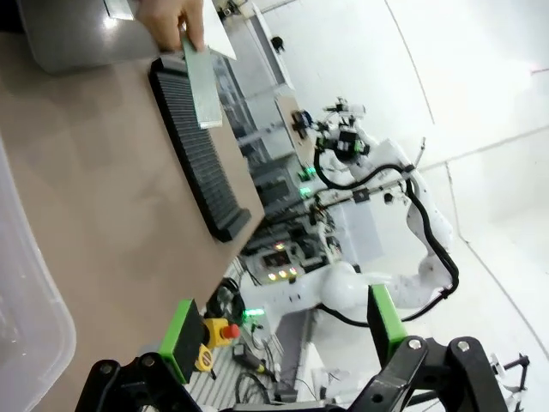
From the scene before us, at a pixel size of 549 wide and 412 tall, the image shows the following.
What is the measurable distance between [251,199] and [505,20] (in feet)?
16.15

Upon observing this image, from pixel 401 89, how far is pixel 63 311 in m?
4.45

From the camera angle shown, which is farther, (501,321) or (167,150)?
(501,321)

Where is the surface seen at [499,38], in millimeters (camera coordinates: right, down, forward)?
(3311, -2534, 3190)

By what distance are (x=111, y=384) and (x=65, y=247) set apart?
33.4cm

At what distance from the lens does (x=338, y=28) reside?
3.69m

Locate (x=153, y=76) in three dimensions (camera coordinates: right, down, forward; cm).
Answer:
(-28.8, -31.7, 65.2)

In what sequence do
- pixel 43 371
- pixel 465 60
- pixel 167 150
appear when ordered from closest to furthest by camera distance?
pixel 43 371 → pixel 167 150 → pixel 465 60

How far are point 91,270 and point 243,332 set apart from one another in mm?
676

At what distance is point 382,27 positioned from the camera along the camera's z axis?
3.57 meters

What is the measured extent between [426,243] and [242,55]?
3.81 metres

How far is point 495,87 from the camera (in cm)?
348.2

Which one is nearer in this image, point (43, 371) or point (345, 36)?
point (43, 371)

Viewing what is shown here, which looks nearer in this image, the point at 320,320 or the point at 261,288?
the point at 261,288

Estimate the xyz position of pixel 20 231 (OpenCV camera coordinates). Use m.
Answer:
(-0.224, 0.018, 0.208)

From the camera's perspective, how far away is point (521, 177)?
3809 mm

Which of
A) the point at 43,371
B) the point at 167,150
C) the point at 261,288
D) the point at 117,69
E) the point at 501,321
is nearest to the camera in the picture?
the point at 43,371

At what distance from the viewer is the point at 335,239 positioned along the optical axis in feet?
9.09

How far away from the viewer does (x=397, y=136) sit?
4.05 meters

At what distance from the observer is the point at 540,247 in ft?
10.19

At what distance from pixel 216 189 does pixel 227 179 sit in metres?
0.14

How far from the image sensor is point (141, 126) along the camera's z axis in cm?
58.8

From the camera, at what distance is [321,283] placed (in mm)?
962
